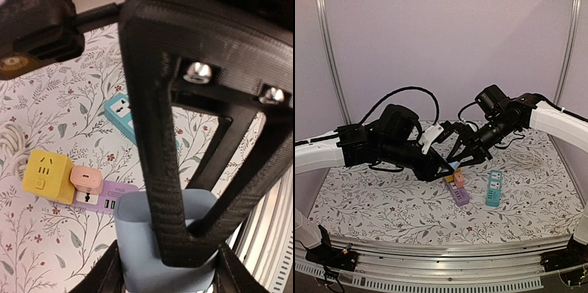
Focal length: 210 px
L/R offset to the pink adapter seen at (86, 179) from the tips, in cm?

left by 11.0 cm

Would the hand remain short of the pink adapter seen at (86, 179) following a 30 cm forward move along its axis?

no

The yellow cube seen at (48, 176): nearer than 11 cm to the end effector's fingertips?

no

Say whether the arm needs to shift left or right to align with the purple strip seen at (106, 198).

left

